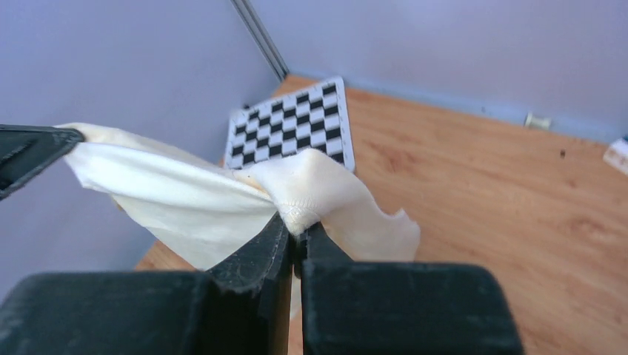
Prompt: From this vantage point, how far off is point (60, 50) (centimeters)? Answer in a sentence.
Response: From where the picture was taken, point (60, 50) is about 56.7 cm away.

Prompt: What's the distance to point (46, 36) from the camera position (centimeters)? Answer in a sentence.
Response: Point (46, 36) sits 54.7 cm from the camera.

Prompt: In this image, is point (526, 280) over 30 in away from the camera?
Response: no

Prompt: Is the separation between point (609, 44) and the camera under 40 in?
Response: yes

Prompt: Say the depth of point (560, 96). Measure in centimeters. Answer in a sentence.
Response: The distance between the lens and point (560, 96) is 51.6 cm.

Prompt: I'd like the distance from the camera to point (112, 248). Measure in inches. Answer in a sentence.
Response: The estimated depth of point (112, 248) from the camera is 30.0 in.

